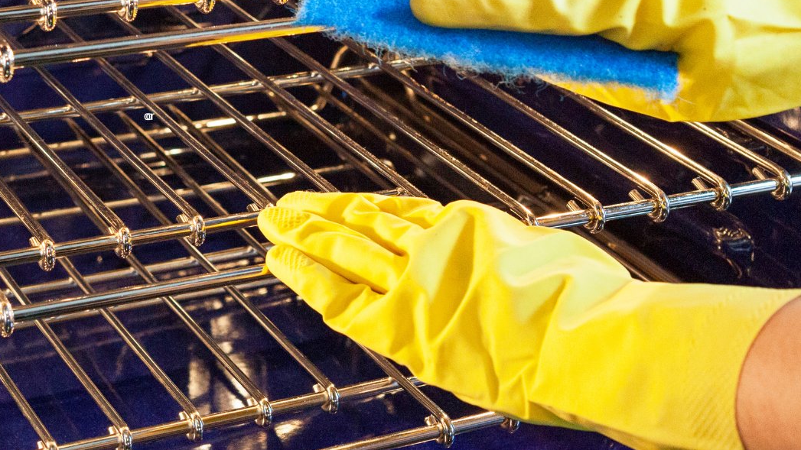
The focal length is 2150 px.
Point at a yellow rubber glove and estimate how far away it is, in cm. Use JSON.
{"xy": [530, 322], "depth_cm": 89.1}
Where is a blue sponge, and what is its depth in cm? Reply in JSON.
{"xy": [394, 26], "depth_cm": 90.9}
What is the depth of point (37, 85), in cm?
134.4
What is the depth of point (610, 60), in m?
0.915
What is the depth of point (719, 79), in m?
0.923
